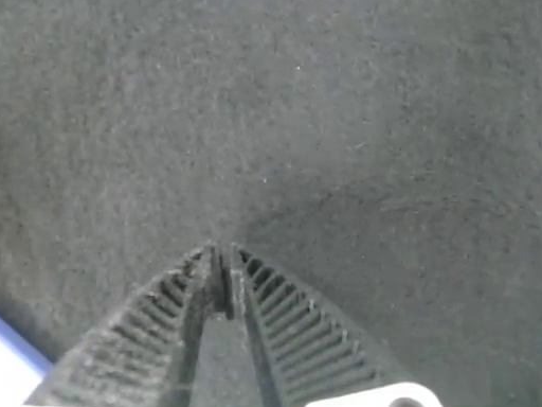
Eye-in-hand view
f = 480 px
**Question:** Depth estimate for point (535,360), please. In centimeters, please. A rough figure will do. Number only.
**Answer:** 15

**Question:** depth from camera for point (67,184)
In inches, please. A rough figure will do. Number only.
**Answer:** 5

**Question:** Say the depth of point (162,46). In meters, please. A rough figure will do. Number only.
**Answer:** 0.14

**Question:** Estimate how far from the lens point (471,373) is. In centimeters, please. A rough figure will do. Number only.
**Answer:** 15

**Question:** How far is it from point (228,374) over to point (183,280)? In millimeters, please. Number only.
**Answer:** 45

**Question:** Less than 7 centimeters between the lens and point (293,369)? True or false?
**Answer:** False.

